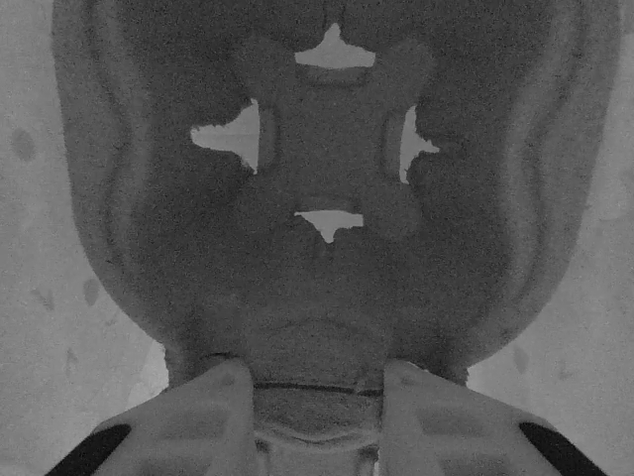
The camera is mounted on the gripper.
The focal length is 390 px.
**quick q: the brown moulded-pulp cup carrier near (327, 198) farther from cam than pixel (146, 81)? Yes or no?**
yes

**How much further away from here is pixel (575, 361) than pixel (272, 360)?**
about 0.106m

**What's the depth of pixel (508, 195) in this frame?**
about 0.079m

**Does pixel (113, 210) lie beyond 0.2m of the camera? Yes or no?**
no

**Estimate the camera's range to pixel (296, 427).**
about 0.083m

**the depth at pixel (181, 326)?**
about 0.087m

